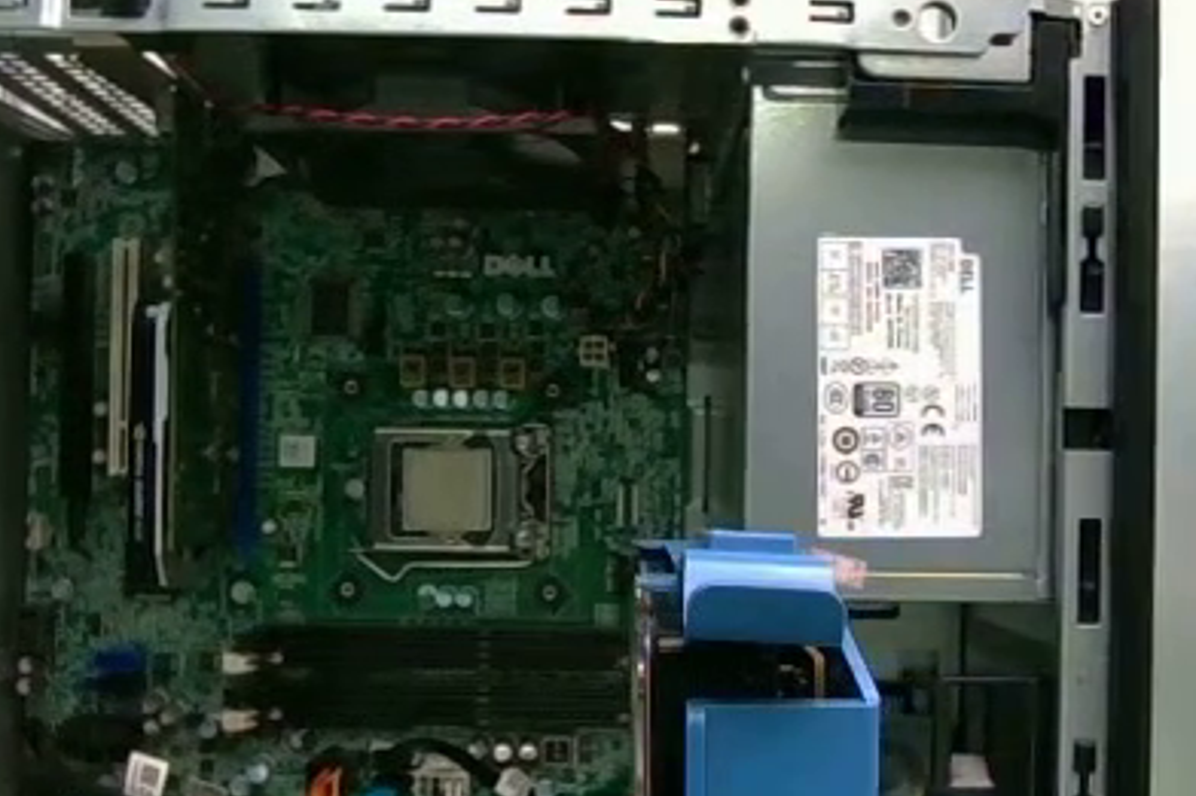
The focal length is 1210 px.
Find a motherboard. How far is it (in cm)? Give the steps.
Location: (358, 452)
Edge pixels: (30, 469), (686, 485)
Apparent size = sqrt((686 - 30)**2 + (485 - 469)**2) = 656 px
True size ~ 24.1 cm
Distance = focal length * true size / apparent size = 1210 * 24.1 / 656 = 44.5 cm
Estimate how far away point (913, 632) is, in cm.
46.1
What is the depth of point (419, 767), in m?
0.430
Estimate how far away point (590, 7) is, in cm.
29.3
